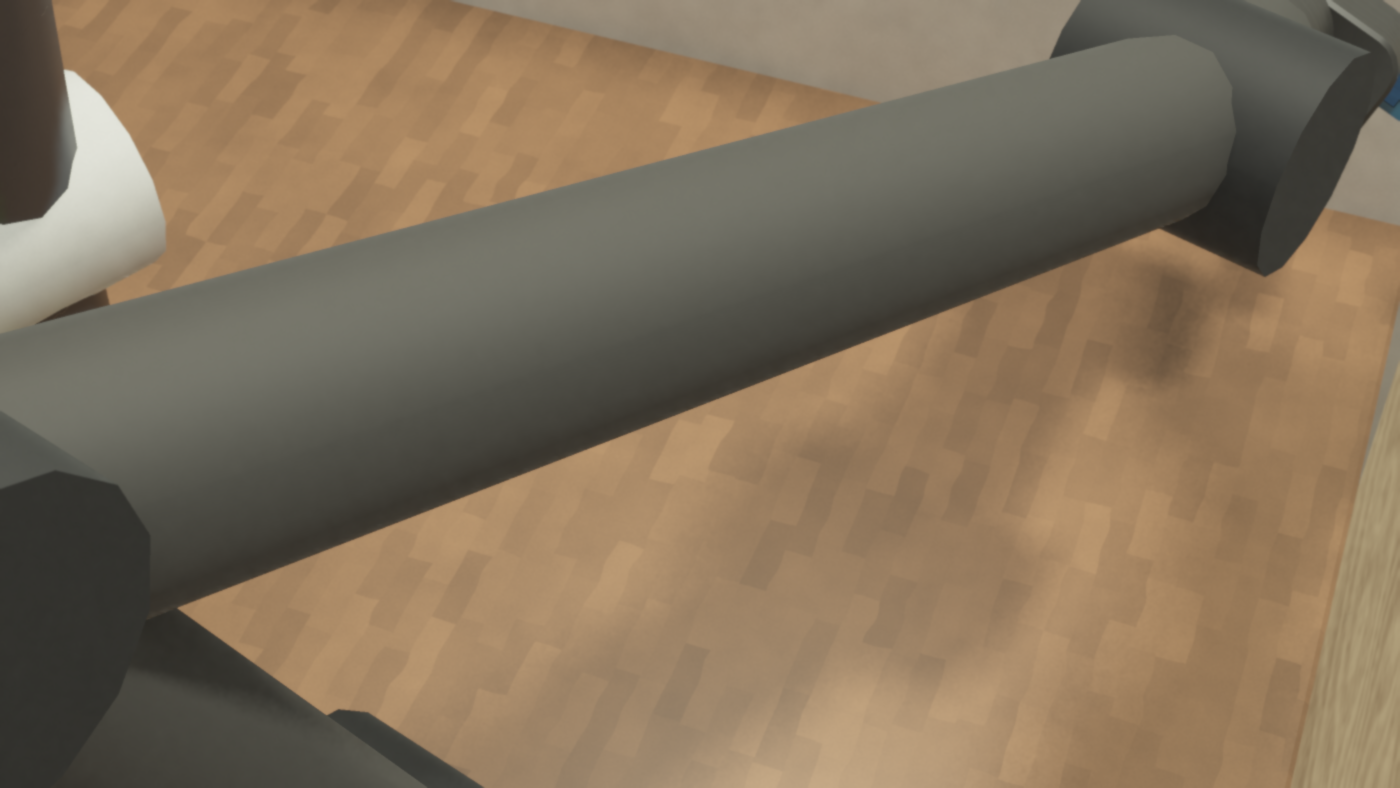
Depth of pixel column 554, row 624 from the viewer?
[1] 85.6 centimetres
[2] 55.4 centimetres

1

Of pixel column 694, row 322 and pixel column 16, row 283, which one is farther from the camera?
[1] pixel column 694, row 322
[2] pixel column 16, row 283

2

From where the camera stands, is pixel column 643, row 233 or pixel column 189, row 309 closer?
[1] pixel column 189, row 309
[2] pixel column 643, row 233

1

Please verify whether the lens is less than 50 centimetres from pixel column 181, row 251.
[1] No
[2] Yes

1

the depth at pixel column 802, row 391?
[1] 93.9 centimetres
[2] 206.2 centimetres
[3] 452.8 centimetres
[4] 994.6 centimetres

1

Determine the distance from pixel column 16, row 283 to pixel column 554, row 624.
[1] 45.8 centimetres
[2] 10.8 centimetres
[3] 22.2 centimetres
[4] 94.5 centimetres

3

Give me the direct distance from pixel column 694, row 322 to pixel column 643, row 233.

2.1 centimetres

how far is it pixel column 181, row 251 to pixel column 189, row 309
[1] 128.0 centimetres
[2] 58.9 centimetres
[3] 27.1 centimetres

2

